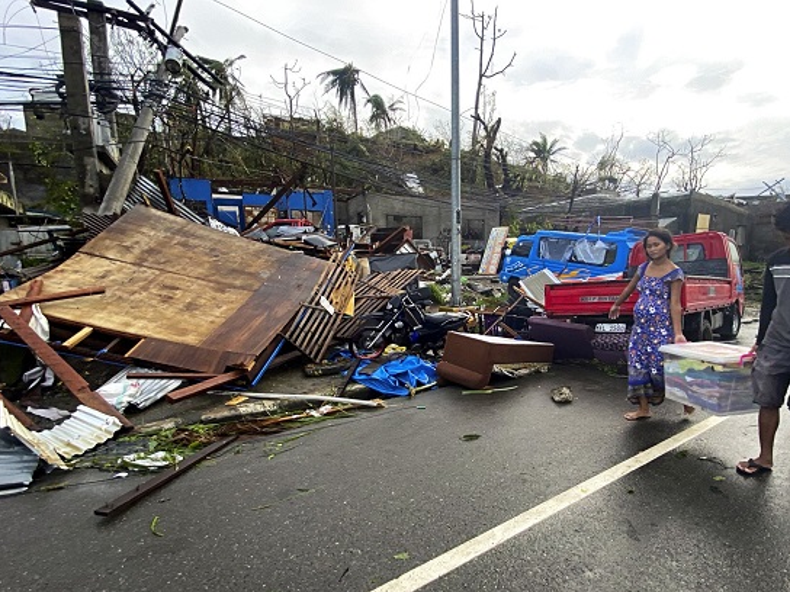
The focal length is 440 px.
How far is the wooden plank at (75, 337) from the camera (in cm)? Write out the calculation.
Edge pixels: (64, 347), (92, 327)
Real size ≈ 37.7 cm
Size in the image = sqrt((92 - 64)^2 + (347 - 327)^2) = 34 px
Distance = focal length * real size / size in the image = 440 * 37.7 / 34 = 487.9 cm
